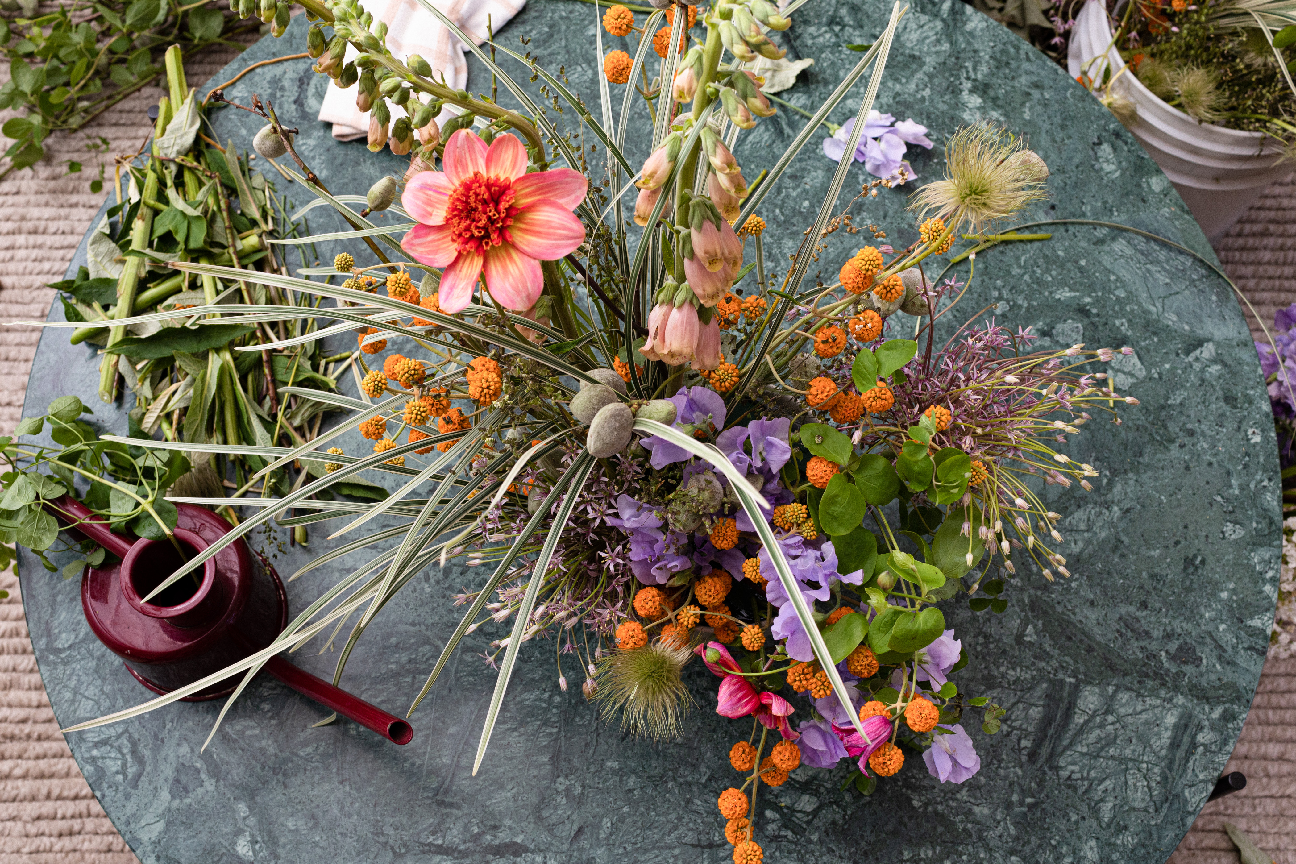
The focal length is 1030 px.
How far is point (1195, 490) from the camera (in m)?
0.685
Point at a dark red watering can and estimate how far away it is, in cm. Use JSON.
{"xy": [197, 613], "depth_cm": 59.0}
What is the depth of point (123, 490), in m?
0.664
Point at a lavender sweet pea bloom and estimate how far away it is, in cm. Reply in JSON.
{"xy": [688, 415], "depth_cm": 53.0}
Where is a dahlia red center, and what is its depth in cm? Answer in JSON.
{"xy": [481, 213], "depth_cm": 43.0}
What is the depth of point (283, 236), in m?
0.762
